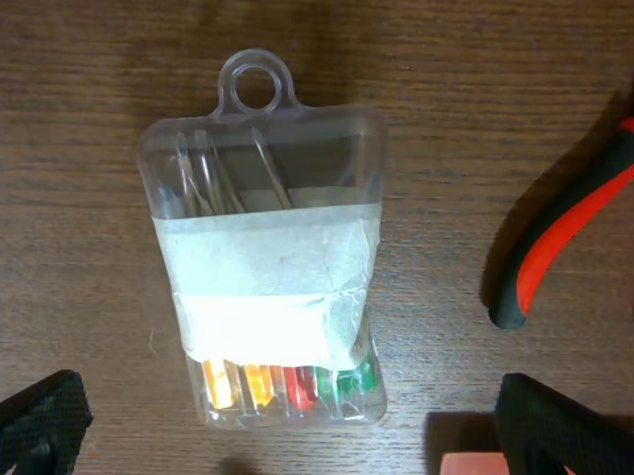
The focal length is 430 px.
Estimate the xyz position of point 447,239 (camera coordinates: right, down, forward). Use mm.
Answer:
(48, 1, 165)

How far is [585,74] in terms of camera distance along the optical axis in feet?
0.49

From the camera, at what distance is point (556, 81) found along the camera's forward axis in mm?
149

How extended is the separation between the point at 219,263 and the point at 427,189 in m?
0.08

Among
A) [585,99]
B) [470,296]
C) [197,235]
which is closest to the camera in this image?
[197,235]

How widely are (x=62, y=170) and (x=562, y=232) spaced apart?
0.17 metres

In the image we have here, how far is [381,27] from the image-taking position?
0.14 metres

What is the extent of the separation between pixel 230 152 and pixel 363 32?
61mm

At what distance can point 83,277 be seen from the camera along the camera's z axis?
155 millimetres

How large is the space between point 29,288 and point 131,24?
0.10m

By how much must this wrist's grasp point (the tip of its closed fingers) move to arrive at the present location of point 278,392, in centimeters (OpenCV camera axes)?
(-0.7, 1.9, 5.3)

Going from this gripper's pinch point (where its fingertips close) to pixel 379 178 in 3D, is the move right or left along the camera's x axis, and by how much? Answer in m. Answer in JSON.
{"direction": "right", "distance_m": 0.024}

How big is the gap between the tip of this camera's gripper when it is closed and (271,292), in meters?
0.04

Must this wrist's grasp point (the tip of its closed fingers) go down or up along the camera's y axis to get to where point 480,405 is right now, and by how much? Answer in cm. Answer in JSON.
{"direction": "down", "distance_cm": 3.9}

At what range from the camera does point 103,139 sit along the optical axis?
0.14 meters

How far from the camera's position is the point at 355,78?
142 millimetres

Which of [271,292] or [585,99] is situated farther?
[585,99]

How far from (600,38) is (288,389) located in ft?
0.51

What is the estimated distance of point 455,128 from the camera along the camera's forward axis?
0.15 metres

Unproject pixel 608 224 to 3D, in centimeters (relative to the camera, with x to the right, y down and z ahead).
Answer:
(11.0, -0.5, 16.9)

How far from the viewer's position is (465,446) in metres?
0.20

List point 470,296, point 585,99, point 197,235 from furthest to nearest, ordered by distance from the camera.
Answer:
point 470,296 > point 585,99 > point 197,235

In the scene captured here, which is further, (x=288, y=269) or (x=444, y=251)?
(x=444, y=251)

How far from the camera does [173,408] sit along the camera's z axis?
7.01 inches

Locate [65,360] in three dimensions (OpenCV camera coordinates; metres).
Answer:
(-0.102, 0.050, 0.166)

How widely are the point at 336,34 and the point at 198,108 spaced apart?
0.166 ft
